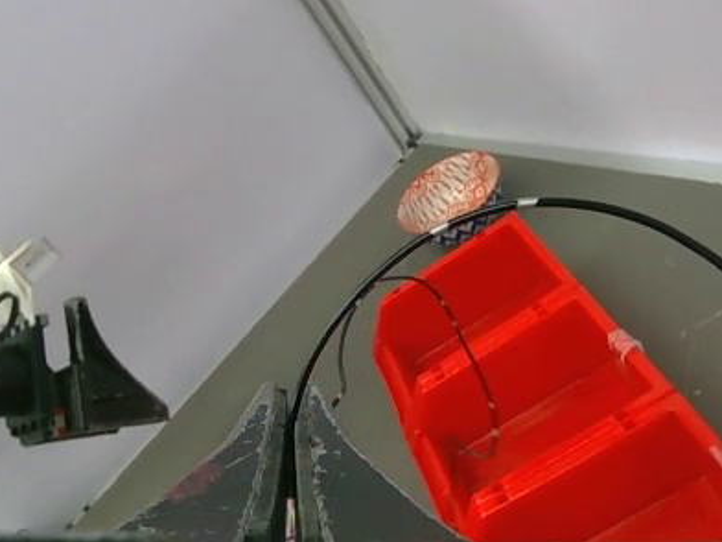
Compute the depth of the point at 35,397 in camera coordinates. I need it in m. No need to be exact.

The point at 35,397 sits about 0.51 m away.

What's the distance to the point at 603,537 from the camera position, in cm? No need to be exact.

Roughly 48 cm.

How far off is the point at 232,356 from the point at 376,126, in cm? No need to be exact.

Straight line: 38 cm.

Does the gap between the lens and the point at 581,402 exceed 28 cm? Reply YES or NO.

YES.

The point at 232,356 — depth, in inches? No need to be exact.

It's 34 in away.

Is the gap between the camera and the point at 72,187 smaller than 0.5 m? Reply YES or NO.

NO.

